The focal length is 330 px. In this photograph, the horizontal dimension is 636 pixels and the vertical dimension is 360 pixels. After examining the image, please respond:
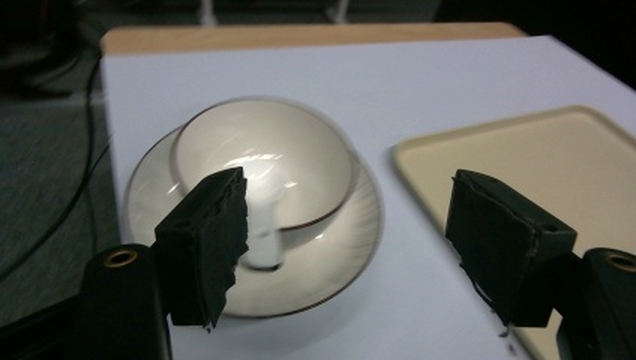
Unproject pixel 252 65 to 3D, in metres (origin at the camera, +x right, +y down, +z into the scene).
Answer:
(-0.079, -0.138, 0.391)

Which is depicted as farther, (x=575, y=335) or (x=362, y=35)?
(x=362, y=35)

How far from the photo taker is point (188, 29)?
0.450m

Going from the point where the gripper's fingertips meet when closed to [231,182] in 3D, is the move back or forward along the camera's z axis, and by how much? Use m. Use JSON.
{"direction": "back", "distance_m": 0.024}

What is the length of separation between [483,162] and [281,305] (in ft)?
0.908

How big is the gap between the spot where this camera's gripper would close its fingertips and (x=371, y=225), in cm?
13.4

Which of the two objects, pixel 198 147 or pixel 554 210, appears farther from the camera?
pixel 554 210

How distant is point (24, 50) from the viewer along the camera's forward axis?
45.80 inches

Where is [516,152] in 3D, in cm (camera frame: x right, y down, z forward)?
(23.4, -3.3, 38.1)

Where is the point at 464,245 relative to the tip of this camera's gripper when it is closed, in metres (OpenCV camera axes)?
(0.031, 0.011, -0.023)

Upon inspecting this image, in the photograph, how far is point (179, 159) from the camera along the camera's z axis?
0.662ft

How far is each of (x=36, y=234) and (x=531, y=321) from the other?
1079mm

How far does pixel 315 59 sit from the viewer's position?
1.405ft

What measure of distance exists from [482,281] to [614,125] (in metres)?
0.536

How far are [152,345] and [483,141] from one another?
1.325 feet

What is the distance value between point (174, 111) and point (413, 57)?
13.80 inches

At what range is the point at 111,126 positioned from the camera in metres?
0.291

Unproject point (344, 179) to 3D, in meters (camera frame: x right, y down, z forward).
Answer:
(0.017, -0.001, 0.218)

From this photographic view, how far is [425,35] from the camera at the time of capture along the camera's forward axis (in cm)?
58.6

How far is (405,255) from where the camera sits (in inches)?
10.34

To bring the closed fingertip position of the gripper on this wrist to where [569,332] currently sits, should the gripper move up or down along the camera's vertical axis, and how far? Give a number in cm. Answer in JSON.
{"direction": "down", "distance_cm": 2.4}

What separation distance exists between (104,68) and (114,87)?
0.036 m

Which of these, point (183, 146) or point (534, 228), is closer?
point (534, 228)

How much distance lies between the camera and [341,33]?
1.723 feet

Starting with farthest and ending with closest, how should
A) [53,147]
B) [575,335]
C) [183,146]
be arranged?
[53,147] → [183,146] → [575,335]

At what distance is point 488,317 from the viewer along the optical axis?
243 millimetres

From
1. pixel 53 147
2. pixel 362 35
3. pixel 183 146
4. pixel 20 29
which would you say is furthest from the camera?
pixel 20 29
